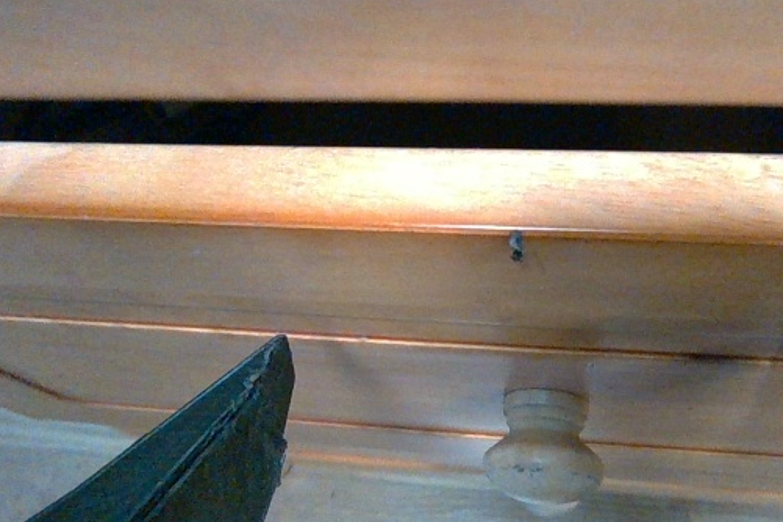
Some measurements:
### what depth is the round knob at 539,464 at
0.115 meters

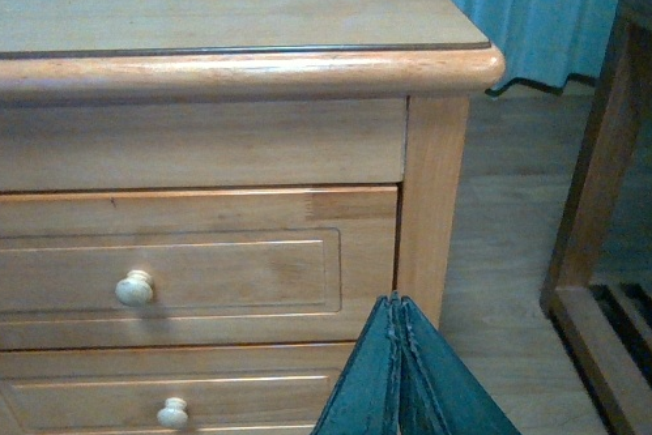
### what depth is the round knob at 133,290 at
0.363 meters

